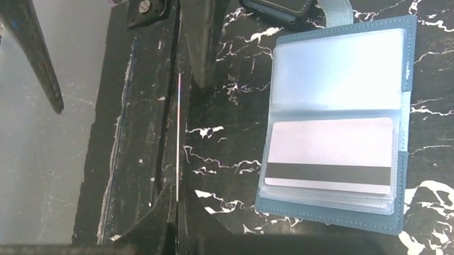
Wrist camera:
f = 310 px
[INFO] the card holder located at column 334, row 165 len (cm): 15.5
